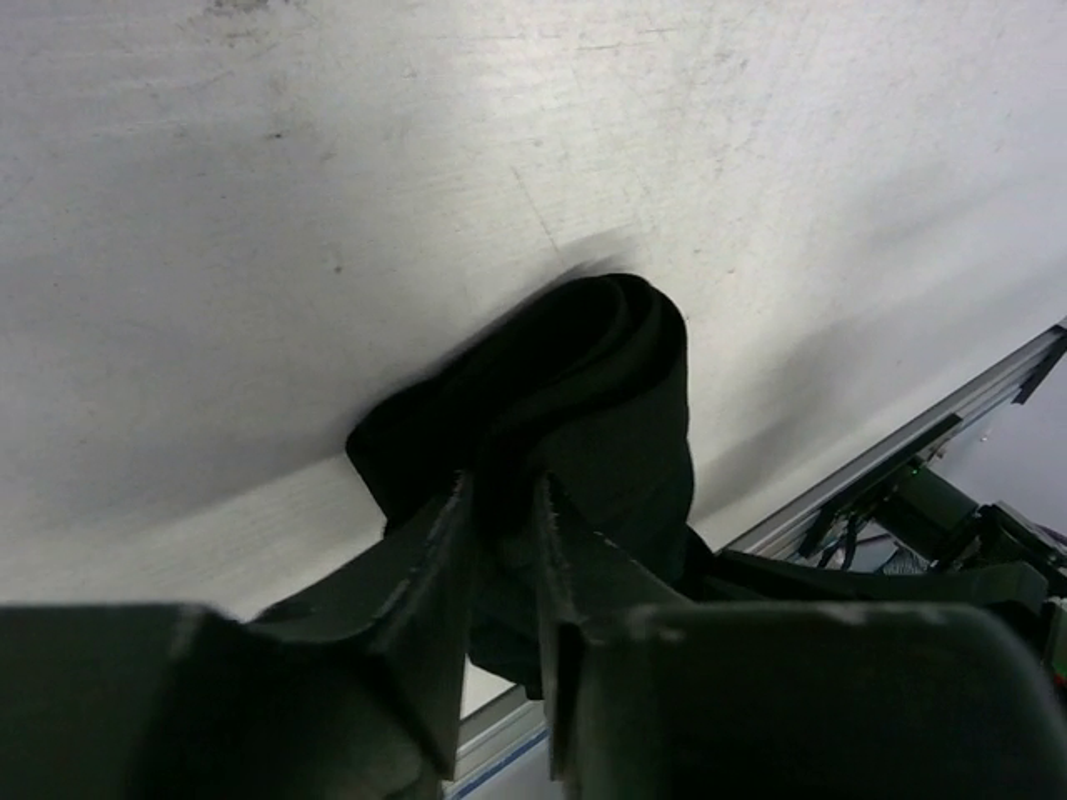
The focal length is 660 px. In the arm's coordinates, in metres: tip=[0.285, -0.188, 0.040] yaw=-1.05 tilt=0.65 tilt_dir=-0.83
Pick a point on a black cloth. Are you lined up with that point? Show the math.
Black cloth: pixel (569, 392)
Spot straight below the gripper: (496, 470)
Offset right in the image ≈ 0.023 m
Offset up in the image ≈ 0.011 m
Image right, in the arm's axes = (cos(yaw), sin(yaw)) = (cos(-1.05), sin(-1.05)) = (0.498, -0.867)
Image up, in the arm's axes = (-sin(yaw), cos(yaw)) = (0.867, 0.498)
Move = offset right × image right + offset up × image up = 0.023 × (0.498, -0.867) + 0.011 × (0.867, 0.498) = (0.021, -0.014) m
Goal = tip + move = (0.285, -0.188) + (0.021, -0.014) = (0.306, -0.202) m
Distance to move = √(0.021² + (-0.014)²) = 0.025 m
Lined up (within 0.02 m)? 0.025 ≥ 0.02, so no
